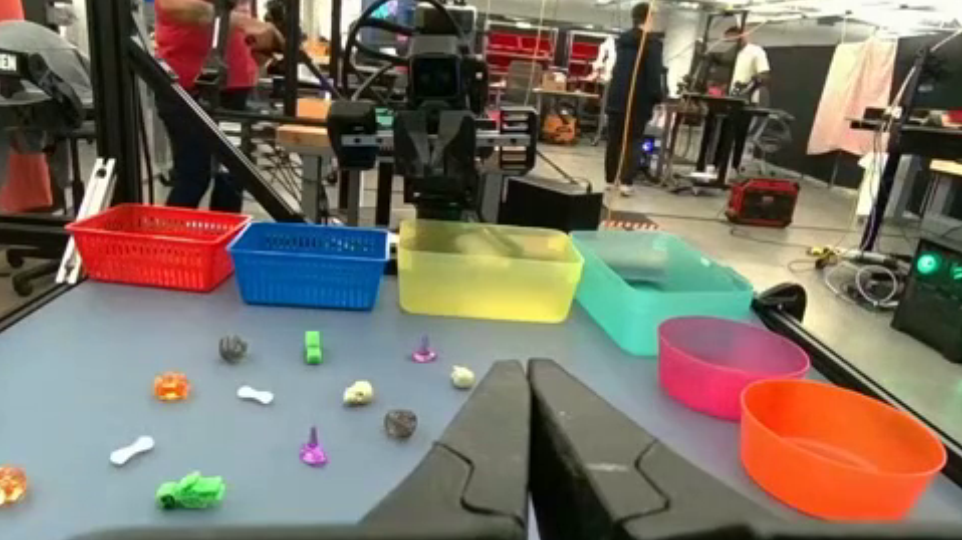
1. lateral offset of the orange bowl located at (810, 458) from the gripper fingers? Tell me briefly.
Estimate: 19.5 cm to the right.
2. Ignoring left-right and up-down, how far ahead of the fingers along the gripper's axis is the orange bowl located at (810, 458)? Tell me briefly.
Roughly 22.5 cm.
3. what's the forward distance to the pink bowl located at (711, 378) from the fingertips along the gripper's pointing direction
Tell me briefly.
Around 34.0 cm forward.
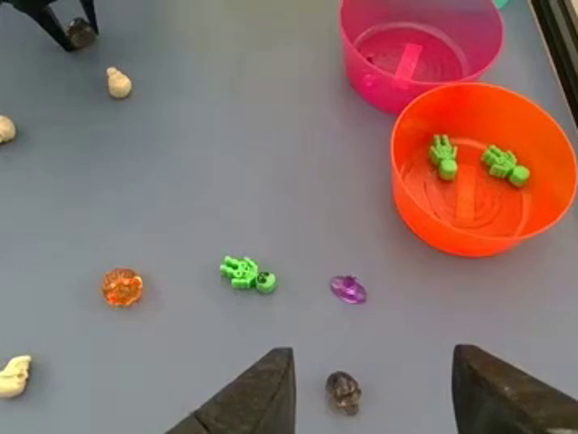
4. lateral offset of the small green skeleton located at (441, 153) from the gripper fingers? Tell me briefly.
Estimate: 7.0 cm to the right.
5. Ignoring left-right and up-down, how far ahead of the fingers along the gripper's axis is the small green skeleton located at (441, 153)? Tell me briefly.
Roughly 27.6 cm.
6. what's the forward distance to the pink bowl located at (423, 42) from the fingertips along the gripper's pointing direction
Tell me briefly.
Around 36.3 cm forward.
